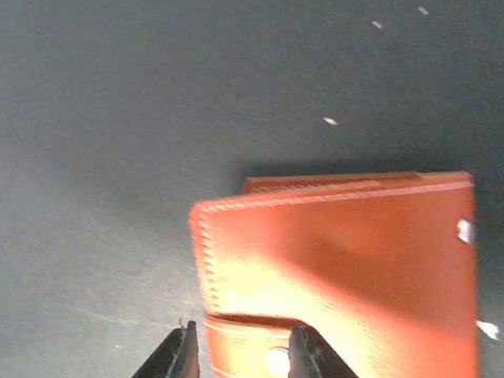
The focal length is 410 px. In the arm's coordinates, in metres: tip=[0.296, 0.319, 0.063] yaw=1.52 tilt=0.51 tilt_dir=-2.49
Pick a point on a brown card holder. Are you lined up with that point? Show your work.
Brown card holder: pixel (365, 258)
Going straight down, the gripper lands at: (278, 307)
Error right in the image ≈ 0.025 m
Error up in the image ≈ 0.016 m
Image right, in the arm's axes = (cos(yaw), sin(yaw)) = (cos(1.52), sin(1.52)) = (0.051, 0.999)
Image up, in the arm's axes = (-sin(yaw), cos(yaw)) = (-0.999, 0.051)
Move = error right × image right + error up × image up = 0.025 × (0.051, 0.999) + 0.016 × (-0.999, 0.051) = (-0.015, 0.026) m
Target = tip + move = (0.296, 0.319) + (-0.015, 0.026) = (0.281, 0.345) m
Distance to move = √((-0.015)² + 0.026²) = 0.030 m
Lined up (within 0.02 m)? 0.030 ≥ 0.02, so no
